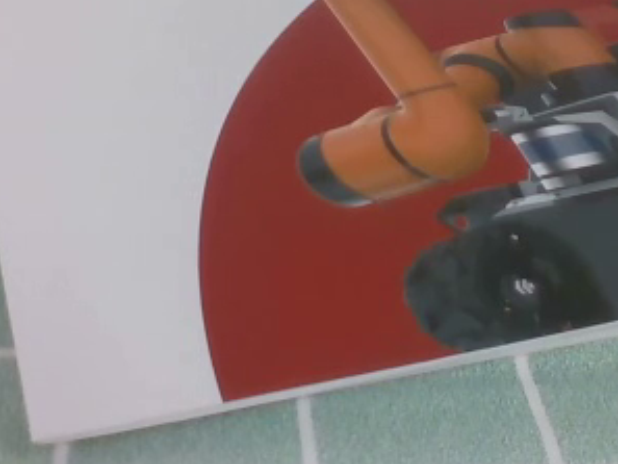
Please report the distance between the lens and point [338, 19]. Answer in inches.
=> 14.2in.
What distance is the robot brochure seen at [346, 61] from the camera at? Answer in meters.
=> The camera is 0.345m from the robot brochure seen at [346, 61].
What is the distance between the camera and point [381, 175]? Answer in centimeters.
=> Around 31.1cm.
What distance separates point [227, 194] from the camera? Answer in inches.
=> 12.0in.
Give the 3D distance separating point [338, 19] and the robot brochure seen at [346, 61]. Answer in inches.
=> My estimate is 0.8in.
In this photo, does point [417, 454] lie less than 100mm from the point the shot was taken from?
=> no
